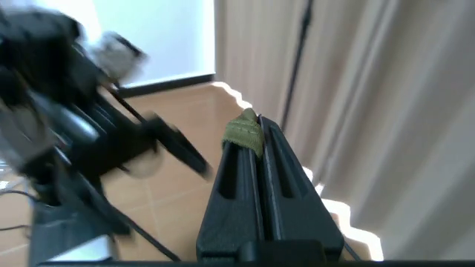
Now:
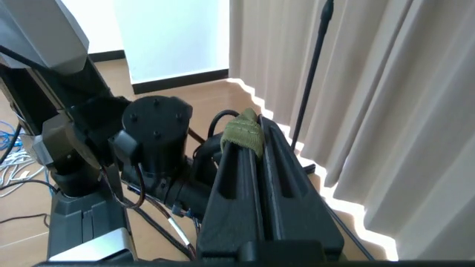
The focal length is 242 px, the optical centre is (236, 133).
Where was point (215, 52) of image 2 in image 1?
[200, 56]
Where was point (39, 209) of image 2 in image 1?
[19, 221]
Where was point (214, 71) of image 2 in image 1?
[198, 76]
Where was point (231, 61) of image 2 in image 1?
[217, 65]
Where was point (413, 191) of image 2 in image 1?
[393, 189]
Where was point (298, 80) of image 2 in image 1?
[282, 84]
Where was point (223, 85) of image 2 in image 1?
[208, 90]
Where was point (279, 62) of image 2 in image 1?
[263, 67]
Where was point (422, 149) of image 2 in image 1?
[399, 149]
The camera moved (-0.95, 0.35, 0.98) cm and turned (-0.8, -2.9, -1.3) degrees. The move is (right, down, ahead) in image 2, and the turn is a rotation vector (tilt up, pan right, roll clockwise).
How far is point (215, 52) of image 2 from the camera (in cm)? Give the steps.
In image 1: (200, 56)
Lens distortion: small
Without the rotation = (200, 56) rotated by (0.8, 2.9, 1.3) degrees = (214, 52)
Disparity in x = 214 - 215 = -1 px, too small to triangulate
Estimated depth ≈ 202.2 cm
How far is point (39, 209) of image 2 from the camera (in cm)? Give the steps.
In image 1: (19, 221)
Lens distortion: small
Without the rotation = (19, 221) rotated by (0.8, 2.9, 1.3) degrees = (39, 209)
Disparity in x = 39 - 39 = 0 px, too small to triangulate
Estimated depth ≈ 117.4 cm
